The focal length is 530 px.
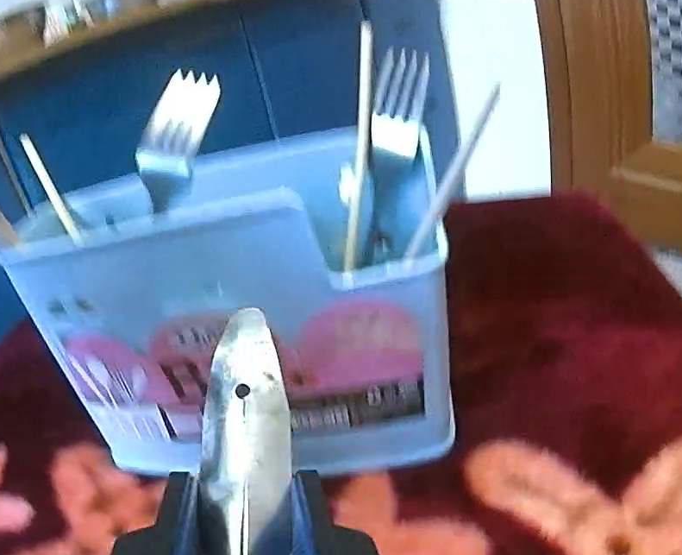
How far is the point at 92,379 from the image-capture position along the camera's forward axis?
227 millimetres

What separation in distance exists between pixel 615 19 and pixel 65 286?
1.43 meters

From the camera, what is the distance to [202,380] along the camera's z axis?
0.22 meters

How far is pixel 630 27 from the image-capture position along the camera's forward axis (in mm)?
1107

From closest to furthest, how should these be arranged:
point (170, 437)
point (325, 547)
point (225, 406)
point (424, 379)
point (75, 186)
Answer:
point (325, 547) → point (225, 406) → point (424, 379) → point (170, 437) → point (75, 186)

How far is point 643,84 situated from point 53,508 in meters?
1.50

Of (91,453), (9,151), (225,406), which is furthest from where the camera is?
(9,151)

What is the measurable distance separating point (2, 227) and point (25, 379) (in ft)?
0.70

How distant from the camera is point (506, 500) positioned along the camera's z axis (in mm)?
213

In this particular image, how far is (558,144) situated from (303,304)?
1.44 meters

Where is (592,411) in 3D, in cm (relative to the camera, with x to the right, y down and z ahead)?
(13.5, 6.4, 25.0)

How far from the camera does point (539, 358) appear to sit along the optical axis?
292mm

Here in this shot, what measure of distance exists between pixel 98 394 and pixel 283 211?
0.447ft

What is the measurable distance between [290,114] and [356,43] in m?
0.28

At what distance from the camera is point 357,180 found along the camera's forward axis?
0.23 meters

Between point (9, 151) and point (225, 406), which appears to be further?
point (9, 151)

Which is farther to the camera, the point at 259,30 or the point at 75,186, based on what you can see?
the point at 259,30

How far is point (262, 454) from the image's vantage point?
115 millimetres

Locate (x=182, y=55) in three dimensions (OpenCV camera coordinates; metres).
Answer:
(-0.234, -0.360, 0.765)

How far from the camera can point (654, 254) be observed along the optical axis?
136.8 cm

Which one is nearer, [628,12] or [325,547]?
[325,547]

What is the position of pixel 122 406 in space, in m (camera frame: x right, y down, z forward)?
(-0.105, 0.062, 0.234)

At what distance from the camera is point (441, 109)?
147.6 cm
